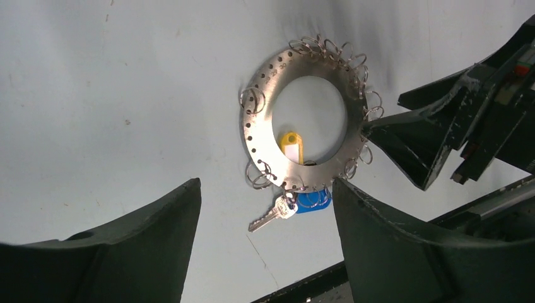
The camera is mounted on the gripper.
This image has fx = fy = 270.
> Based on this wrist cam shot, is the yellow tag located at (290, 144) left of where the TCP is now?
No
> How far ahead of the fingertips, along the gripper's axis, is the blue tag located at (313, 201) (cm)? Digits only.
5.9
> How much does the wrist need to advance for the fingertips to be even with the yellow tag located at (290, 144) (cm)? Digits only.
8.8
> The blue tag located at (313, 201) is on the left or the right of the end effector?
right
